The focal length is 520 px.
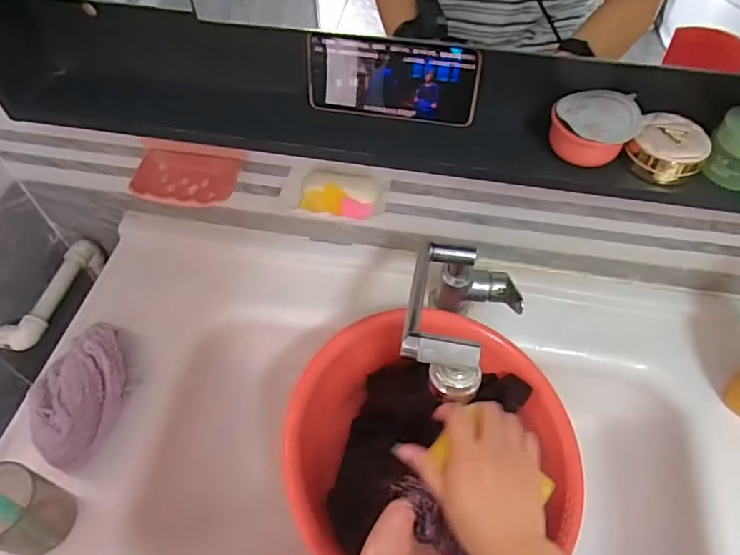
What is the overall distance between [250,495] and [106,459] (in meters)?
0.209

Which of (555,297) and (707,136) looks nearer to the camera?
(707,136)

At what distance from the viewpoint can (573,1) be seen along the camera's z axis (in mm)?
836

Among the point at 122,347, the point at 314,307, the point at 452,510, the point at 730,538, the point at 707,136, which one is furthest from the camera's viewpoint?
the point at 314,307

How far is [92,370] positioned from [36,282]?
0.409 metres

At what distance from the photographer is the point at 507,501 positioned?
1.392 ft

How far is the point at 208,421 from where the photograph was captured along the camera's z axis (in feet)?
2.425

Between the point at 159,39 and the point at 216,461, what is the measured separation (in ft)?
1.834

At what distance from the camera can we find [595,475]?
707 mm

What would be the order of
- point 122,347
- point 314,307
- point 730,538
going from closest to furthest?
1. point 730,538
2. point 122,347
3. point 314,307

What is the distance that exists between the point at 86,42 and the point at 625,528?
885 mm

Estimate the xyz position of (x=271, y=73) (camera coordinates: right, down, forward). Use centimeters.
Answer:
(-13.5, -28.1, 72.6)

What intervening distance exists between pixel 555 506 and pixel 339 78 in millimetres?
560

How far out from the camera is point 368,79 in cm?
52.6

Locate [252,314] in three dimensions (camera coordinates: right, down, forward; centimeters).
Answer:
(-17.2, 5.4, 78.0)

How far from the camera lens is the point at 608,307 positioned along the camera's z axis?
0.775 m

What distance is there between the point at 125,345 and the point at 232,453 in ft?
0.698

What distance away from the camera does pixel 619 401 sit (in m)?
0.729

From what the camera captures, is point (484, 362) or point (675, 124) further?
point (484, 362)

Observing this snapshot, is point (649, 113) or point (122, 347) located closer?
point (649, 113)

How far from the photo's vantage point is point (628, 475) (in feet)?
2.250

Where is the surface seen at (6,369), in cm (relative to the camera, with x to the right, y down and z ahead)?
(-61.5, 15.6, 91.9)

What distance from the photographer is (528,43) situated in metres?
0.845
